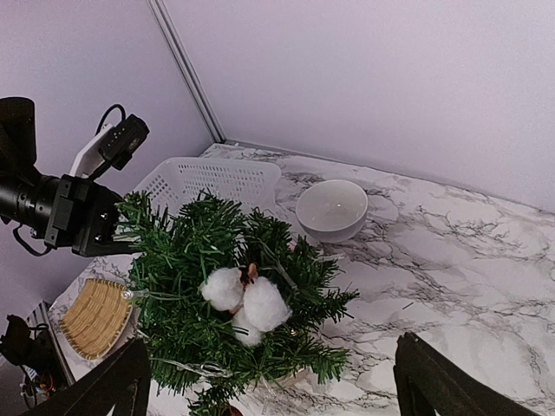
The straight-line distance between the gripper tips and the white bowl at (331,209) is 44 centimeters.
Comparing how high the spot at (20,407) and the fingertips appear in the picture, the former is lower.
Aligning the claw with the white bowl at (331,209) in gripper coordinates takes 11 centimeters right and 14 centimeters down.
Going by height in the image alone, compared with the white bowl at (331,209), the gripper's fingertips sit lower.
